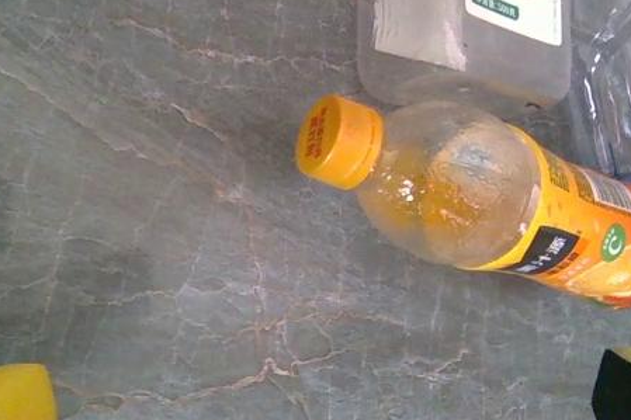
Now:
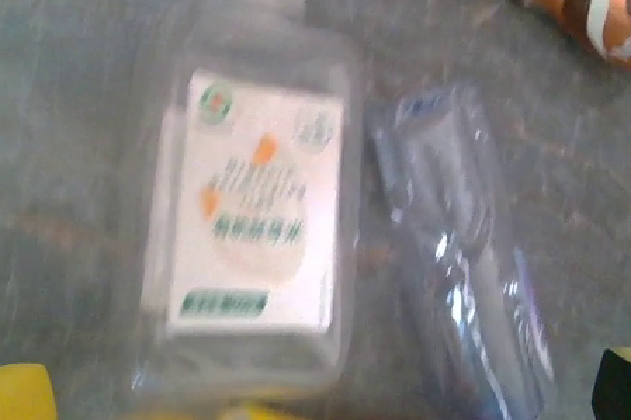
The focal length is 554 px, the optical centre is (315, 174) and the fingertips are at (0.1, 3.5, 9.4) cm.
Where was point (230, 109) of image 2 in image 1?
out of view
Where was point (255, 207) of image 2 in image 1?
out of view
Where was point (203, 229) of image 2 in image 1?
out of view
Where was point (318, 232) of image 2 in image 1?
out of view
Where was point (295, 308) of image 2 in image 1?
[537, 21]
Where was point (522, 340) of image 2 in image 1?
out of view
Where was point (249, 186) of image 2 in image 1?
out of view
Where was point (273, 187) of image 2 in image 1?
out of view
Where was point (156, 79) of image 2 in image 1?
out of view
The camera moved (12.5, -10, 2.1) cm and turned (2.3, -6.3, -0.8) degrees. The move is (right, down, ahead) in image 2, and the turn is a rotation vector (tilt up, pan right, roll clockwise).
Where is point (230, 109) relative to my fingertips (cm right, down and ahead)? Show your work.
Match in image 1: out of view, so can't triangulate
Depth by eye ≈ 19.5 cm
Right of the camera = (x − centre x) × depth ÷ focal length = (230 − 315) × 19.5 ÷ 554 = -3.0 cm
Down from the camera = (y − centre y) × depth ÷ focal length = (109 − 174) × 19.5 ÷ 554 = -2.3 cm
Offset = (right, down, depth) − fingertips = (-3.0, -2.3, 19.5) − (0.1, 3.5, 9.4) = (-3.1, -5.8, 10.1) cm
Between the fingers? no
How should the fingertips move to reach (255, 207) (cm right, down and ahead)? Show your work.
Match in image 1: out of view, so can't triangulate
Depth by eye ≈ 19.6 cm
Right of the camera = (x − centre x) × depth ÷ focal length = (255 − 315) × 19.6 ÷ 554 = -2.1 cm
Down from the camera = (y − centre y) × depth ÷ focal length = (207 − 174) × 19.6 ÷ 554 = 1.2 cm
Offset = (right, down, depth) − fingertips = (-2.1, 1.2, 19.6) − (0.1, 3.5, 9.4) = (-2.2, -2.3, 10.2) cm
Between the fingers? no
